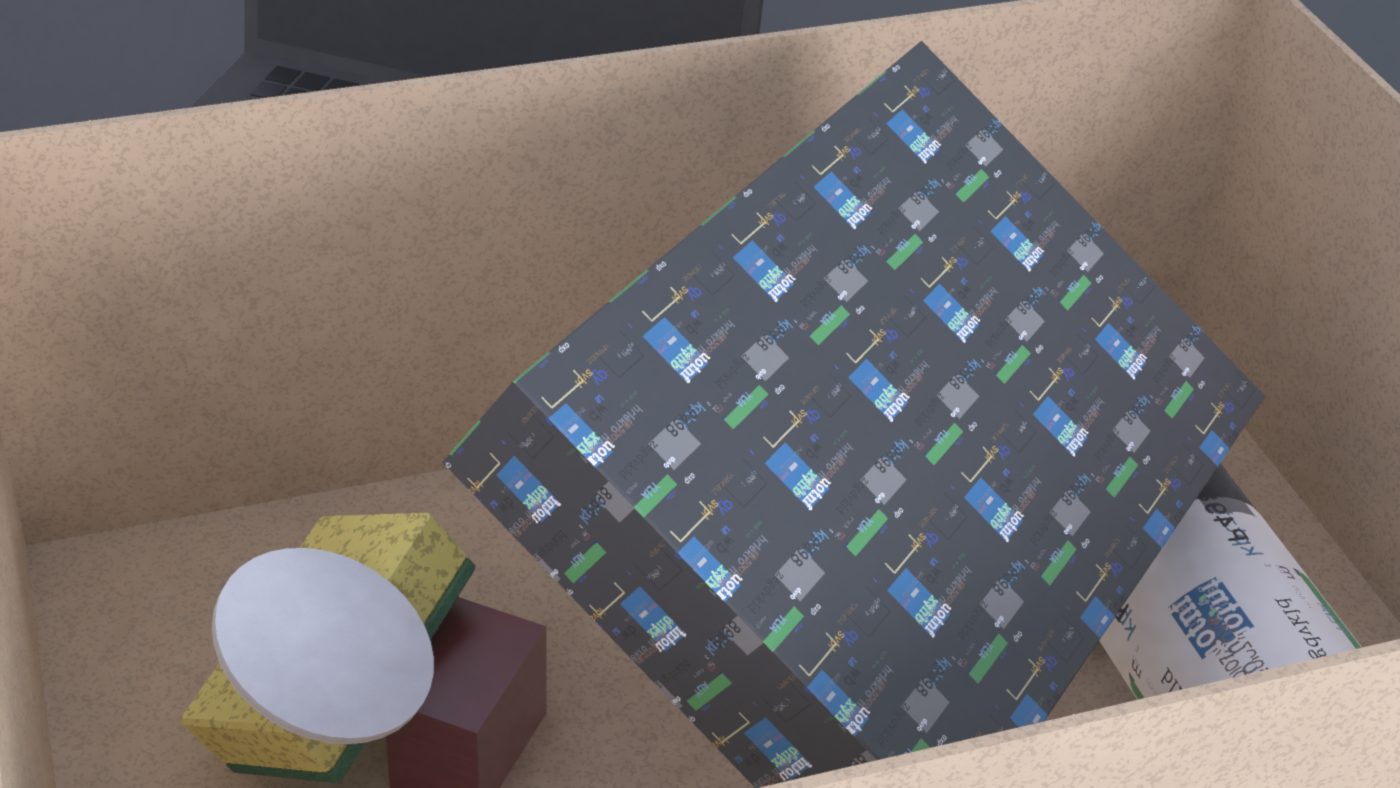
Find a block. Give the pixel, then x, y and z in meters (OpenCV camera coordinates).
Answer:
[474,702], at (-0.089, 0.122, 0.831)

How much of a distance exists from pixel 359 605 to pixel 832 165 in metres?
0.248

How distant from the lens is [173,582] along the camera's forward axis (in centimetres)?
94.7

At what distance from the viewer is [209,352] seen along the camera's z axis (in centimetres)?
92.6

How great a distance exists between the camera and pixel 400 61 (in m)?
1.256

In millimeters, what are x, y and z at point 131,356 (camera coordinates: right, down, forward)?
(-247, -16, 914)

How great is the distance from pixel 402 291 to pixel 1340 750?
458mm

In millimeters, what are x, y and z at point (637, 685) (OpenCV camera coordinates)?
(-27, 127, 913)

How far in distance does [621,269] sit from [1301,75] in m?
0.325

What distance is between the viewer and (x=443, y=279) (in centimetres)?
94.2

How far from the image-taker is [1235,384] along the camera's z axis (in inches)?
33.97

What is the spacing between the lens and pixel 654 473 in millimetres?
681

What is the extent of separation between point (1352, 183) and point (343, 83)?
60.4 cm

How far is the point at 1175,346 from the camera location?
0.855m

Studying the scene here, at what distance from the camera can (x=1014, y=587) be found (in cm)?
73.8

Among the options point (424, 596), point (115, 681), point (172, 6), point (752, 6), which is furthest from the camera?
point (172, 6)

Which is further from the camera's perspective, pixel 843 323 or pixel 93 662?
pixel 93 662

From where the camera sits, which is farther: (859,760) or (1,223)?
(1,223)
